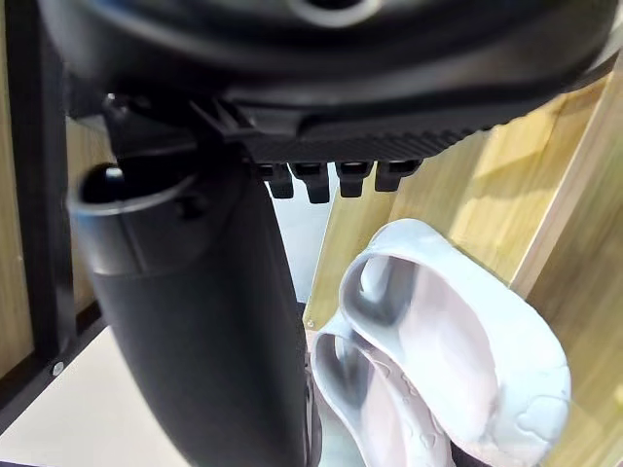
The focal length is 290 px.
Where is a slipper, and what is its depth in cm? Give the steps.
Location: (483, 359)
Edge pixels: (415, 385), (516, 295)
Size in the image = √((516 - 415)² + (385 - 295)²) = 135 px
True size ≈ 7.2 cm
Distance from the camera = focal length · true size / size in the image = 290 · 7.2 / 135 = 15.5 cm
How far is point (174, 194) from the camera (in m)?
0.049
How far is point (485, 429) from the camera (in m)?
0.127
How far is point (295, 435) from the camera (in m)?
0.077
